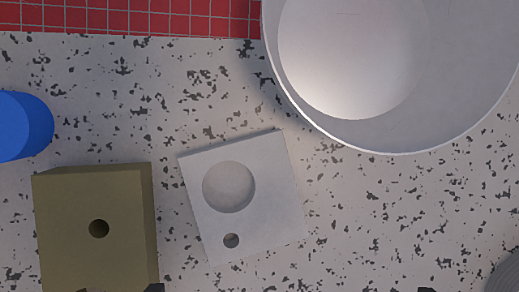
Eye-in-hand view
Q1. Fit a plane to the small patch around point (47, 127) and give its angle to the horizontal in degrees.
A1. 90

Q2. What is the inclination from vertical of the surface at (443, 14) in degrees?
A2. 27

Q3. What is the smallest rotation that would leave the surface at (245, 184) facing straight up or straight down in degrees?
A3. 0

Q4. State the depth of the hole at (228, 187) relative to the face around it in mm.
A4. 12

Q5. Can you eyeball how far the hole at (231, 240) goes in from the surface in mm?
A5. 15

